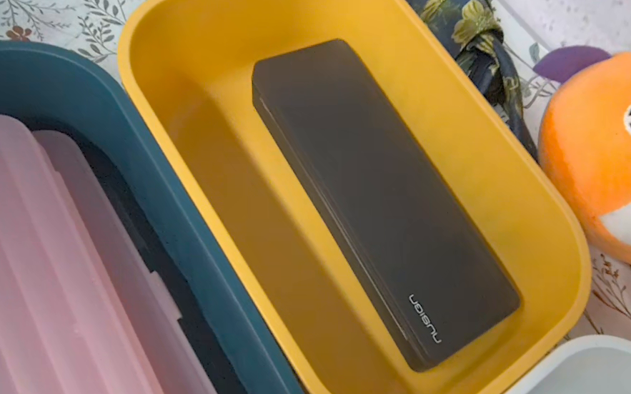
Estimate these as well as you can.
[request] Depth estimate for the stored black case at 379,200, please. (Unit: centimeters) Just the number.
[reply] 27.2
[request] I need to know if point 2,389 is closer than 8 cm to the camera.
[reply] no
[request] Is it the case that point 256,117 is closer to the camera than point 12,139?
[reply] no
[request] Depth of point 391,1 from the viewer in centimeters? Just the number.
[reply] 30.2
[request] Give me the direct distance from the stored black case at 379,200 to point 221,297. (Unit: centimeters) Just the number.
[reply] 10.8
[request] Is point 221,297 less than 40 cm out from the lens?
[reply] yes
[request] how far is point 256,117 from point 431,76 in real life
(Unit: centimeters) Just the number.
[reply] 10.9
